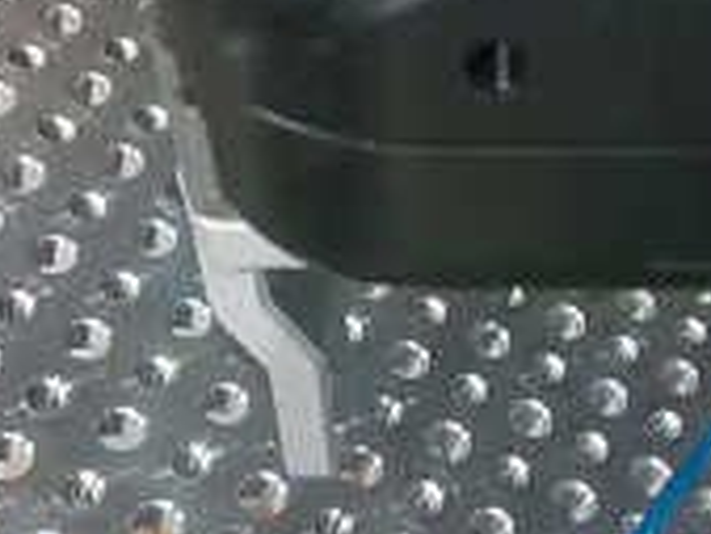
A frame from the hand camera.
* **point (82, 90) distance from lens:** 28.4 cm
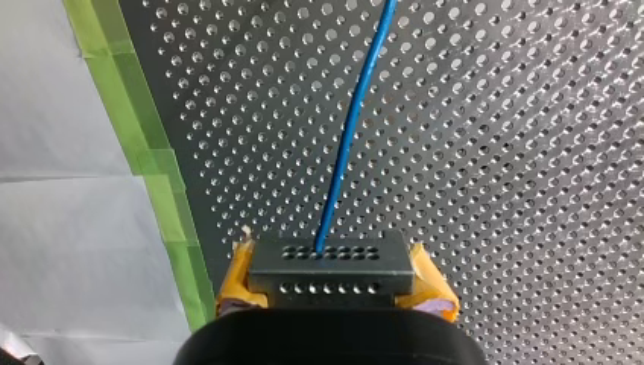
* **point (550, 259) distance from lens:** 46.3 cm
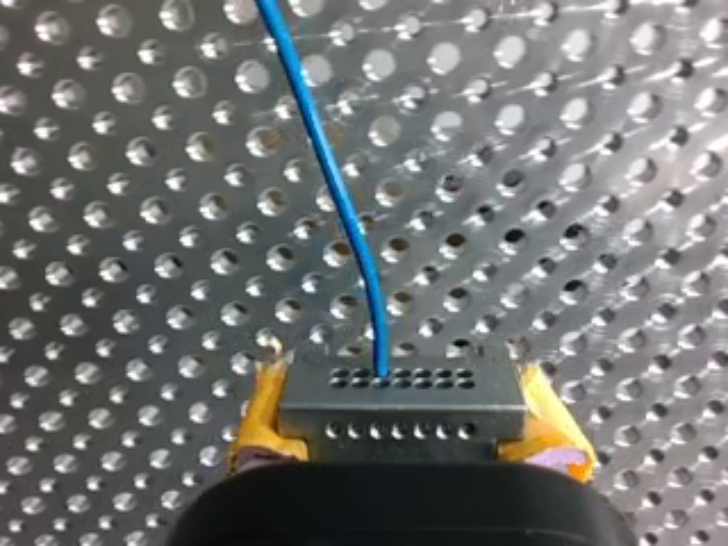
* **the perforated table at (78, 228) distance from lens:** 24.3 cm
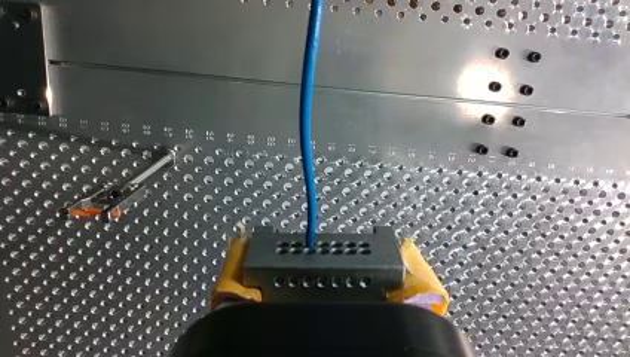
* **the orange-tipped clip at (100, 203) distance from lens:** 30.7 cm
